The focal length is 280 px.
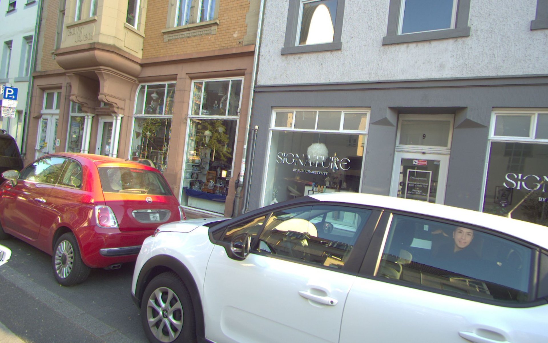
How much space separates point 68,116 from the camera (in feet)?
37.5

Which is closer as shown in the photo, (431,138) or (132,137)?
(431,138)

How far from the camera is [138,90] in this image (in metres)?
9.50

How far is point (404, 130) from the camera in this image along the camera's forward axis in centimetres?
605

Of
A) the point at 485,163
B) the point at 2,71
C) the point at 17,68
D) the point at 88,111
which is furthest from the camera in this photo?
the point at 2,71

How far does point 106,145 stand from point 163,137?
5194mm

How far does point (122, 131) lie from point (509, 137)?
33.4ft

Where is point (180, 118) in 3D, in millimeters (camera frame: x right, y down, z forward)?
(-2811, -1726, 8333)

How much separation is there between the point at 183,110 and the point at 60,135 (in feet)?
22.2

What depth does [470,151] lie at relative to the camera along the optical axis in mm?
5060

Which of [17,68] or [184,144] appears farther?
[17,68]

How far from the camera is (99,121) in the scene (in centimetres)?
1020

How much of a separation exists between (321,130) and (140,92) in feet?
22.3

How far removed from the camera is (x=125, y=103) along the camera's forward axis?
30.6 ft

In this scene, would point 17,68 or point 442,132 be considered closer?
point 442,132

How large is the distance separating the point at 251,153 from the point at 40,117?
11.7 metres

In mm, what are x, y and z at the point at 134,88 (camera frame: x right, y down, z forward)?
(-4739, -2919, 9465)

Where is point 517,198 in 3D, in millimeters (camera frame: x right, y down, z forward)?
(7567, 591, 8812)

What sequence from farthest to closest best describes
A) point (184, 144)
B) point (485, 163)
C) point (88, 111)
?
1. point (88, 111)
2. point (184, 144)
3. point (485, 163)

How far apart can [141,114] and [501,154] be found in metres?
11.7

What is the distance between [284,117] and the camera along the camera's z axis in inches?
285

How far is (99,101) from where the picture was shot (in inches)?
399

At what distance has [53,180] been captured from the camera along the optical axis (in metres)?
3.76
